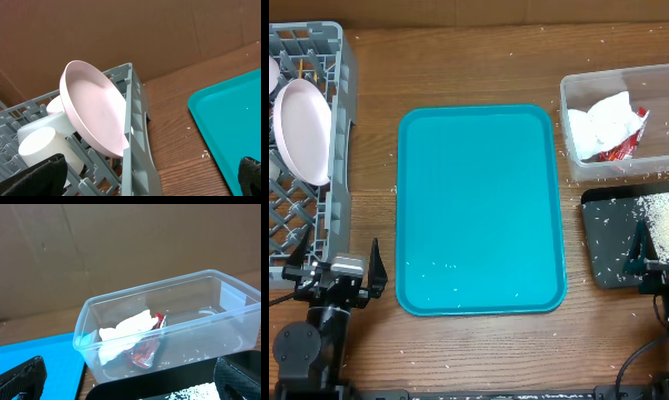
What's the spacing between the jaw tips and the plate seen at <92, 113>?
(A) 211 millimetres
(B) 301 millimetres
(C) 428 millimetres
-> (A) 211 millimetres
